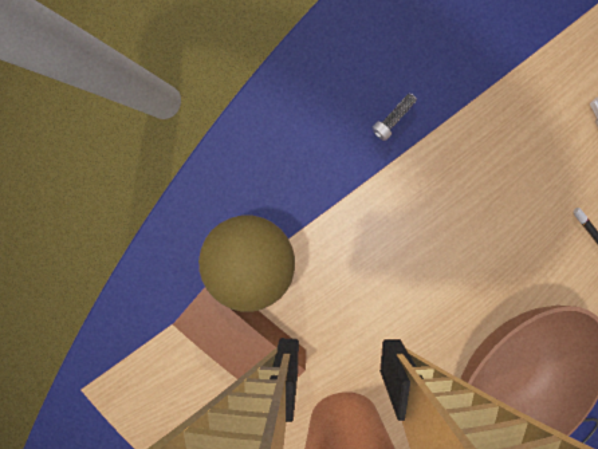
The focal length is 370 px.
When the ball at (247, 263) and the surface at (42, 429) are compared by camera distance, the farther is the surface at (42, 429).
Measured from the camera, the bowl at (545, 365) is 23.9 centimeters away.
The scene depth at the surface at (262, 81) is 23.0 centimeters.
